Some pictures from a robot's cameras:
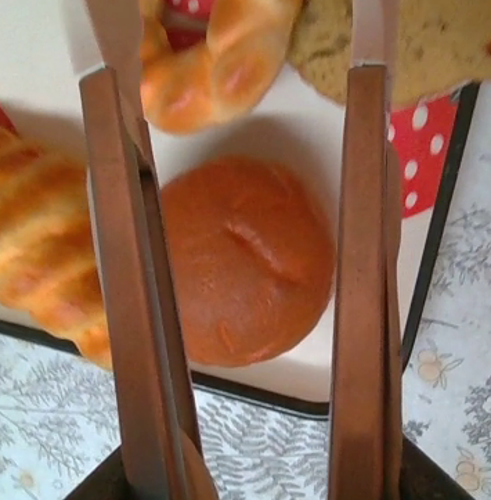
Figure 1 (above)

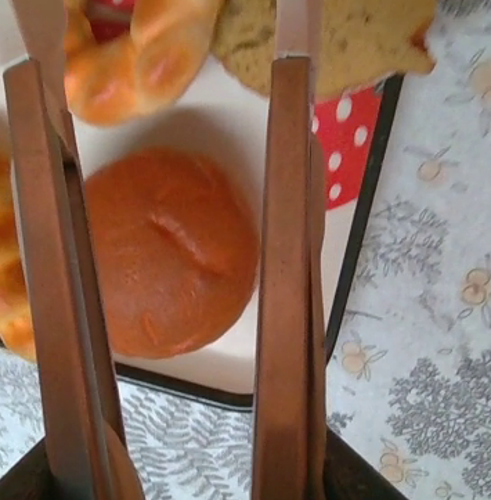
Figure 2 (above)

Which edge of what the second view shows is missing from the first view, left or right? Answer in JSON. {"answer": "right"}
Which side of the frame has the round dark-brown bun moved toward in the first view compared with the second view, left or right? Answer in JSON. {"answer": "right"}
